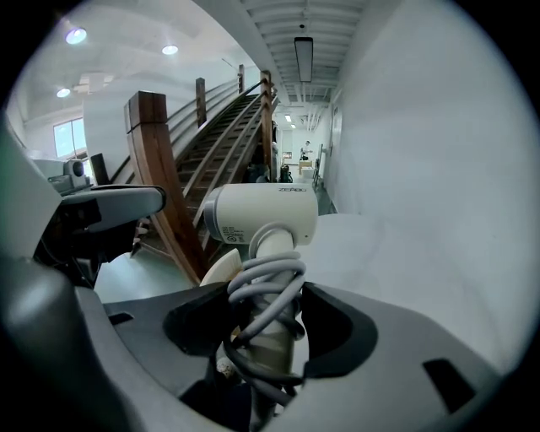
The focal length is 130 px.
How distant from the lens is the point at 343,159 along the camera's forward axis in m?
1.642

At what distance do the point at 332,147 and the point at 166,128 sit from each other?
3.045 metres

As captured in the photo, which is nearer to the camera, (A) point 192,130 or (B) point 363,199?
(B) point 363,199

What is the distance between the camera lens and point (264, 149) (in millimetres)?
2123

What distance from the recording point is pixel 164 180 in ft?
1.560

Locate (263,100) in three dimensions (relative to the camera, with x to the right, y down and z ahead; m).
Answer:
(-0.106, -1.925, 1.617)

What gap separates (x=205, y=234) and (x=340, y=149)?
231.1cm

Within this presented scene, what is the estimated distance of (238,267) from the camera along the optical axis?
403mm

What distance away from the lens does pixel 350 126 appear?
129.2 cm

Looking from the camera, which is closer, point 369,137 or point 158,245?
point 369,137

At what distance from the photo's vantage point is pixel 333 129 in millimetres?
2290

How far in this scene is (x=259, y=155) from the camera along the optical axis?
223.3 cm

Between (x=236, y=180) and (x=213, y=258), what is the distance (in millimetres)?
915

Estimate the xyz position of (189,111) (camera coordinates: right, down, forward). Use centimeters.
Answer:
(-152.1, -201.5, 170.7)

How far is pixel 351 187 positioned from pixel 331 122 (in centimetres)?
224.8

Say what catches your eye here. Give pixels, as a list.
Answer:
- dryer [265,214]

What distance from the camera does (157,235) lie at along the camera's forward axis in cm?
122.9

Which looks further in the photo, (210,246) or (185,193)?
(210,246)
